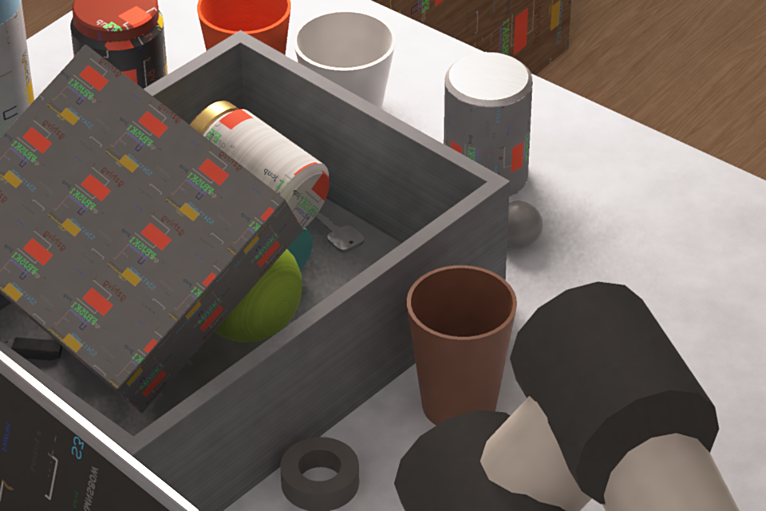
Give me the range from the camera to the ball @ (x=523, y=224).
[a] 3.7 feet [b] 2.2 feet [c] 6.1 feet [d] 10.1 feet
[c]
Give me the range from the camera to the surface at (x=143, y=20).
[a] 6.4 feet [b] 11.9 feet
[a]
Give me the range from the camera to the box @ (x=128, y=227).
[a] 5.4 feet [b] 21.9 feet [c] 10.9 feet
[a]
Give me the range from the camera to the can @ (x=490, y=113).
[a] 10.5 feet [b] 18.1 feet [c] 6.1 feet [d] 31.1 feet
[c]
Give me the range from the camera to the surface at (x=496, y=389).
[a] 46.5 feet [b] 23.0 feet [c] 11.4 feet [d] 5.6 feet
[d]
